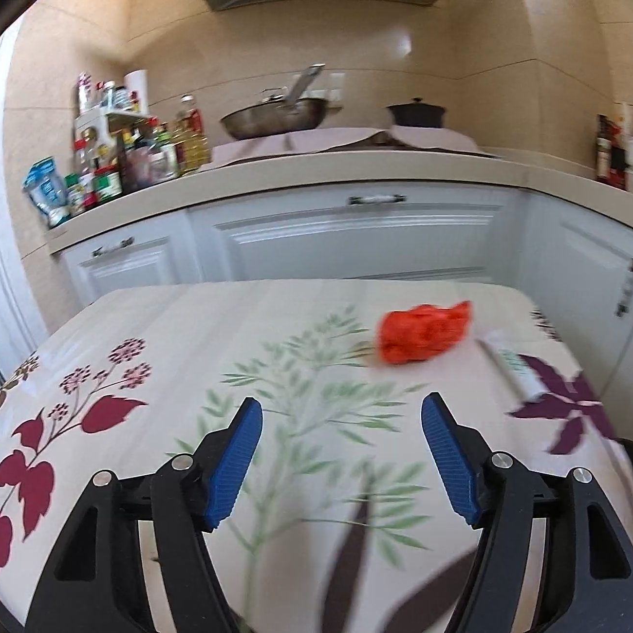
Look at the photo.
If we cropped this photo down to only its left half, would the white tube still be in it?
No.
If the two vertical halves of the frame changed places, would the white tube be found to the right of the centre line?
No.
